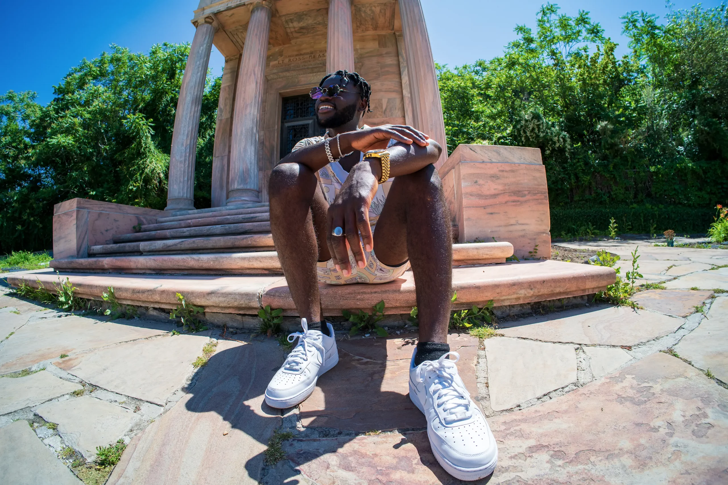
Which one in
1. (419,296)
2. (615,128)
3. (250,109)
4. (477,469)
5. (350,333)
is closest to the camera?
(477,469)

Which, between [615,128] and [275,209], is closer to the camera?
[275,209]

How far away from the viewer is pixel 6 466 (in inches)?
34.5

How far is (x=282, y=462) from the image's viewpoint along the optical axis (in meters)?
0.88

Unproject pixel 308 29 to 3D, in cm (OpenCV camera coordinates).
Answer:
(-152, -589, 875)

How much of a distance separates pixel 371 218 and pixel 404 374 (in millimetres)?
748

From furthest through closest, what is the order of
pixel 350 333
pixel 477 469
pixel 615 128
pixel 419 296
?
pixel 615 128
pixel 350 333
pixel 419 296
pixel 477 469

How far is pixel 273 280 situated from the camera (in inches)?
93.3

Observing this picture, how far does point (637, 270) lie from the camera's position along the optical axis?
3201mm

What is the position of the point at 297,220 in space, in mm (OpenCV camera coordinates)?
(-278, -94, 1321)

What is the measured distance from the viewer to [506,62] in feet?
58.1

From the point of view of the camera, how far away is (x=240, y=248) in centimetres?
378

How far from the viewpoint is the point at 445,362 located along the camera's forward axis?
1054 mm

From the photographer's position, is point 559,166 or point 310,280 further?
point 559,166

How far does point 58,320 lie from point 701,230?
1888 cm

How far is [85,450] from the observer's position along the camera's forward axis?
36.6 inches

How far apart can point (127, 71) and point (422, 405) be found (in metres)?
19.7

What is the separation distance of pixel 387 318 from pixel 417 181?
2.84ft

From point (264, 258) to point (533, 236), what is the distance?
8.40 ft

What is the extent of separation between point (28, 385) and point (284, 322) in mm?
1084

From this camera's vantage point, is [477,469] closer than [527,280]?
Yes

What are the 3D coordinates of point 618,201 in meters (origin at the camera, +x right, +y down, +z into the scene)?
(10.98, -1.75, 13.62)

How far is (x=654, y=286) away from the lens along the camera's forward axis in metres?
2.44
